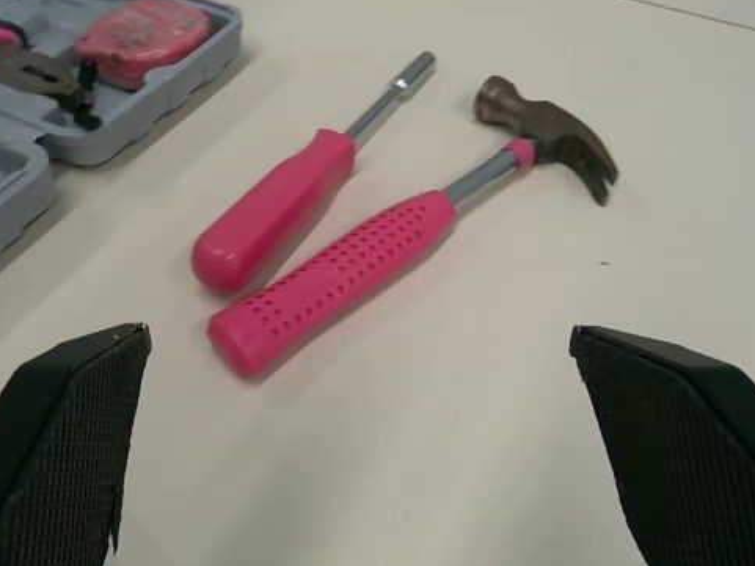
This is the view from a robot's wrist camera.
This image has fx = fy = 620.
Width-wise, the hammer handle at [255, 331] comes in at 2.0 centimetres.
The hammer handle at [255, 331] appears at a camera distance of 18.6 centimetres.
